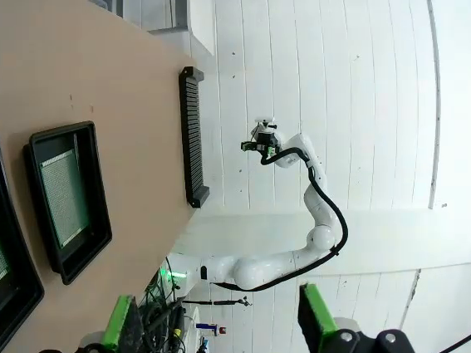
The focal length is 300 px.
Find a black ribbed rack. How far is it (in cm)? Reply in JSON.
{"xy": [190, 76], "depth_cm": 91.6}
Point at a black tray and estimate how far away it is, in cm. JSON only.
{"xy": [61, 157], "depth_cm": 36.5}
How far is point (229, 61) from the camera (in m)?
2.060
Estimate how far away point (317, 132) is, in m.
2.112
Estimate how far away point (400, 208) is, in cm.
218.0
